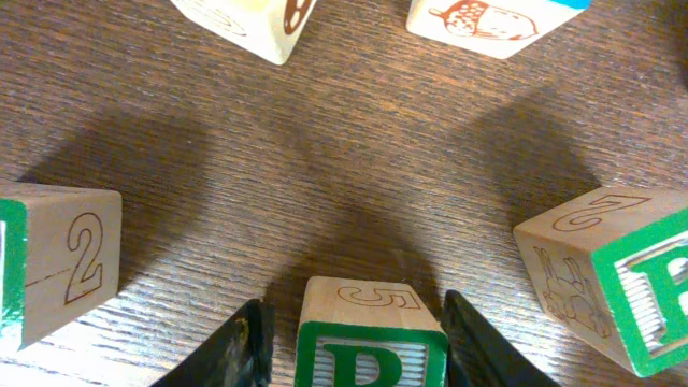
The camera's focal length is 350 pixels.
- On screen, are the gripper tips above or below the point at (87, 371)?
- Above
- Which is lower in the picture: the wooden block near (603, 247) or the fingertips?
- The fingertips
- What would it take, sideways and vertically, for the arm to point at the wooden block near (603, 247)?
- Right by 5 centimeters, then up by 3 centimeters
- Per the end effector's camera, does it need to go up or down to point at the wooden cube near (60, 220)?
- Up
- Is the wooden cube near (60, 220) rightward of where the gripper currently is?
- Nope
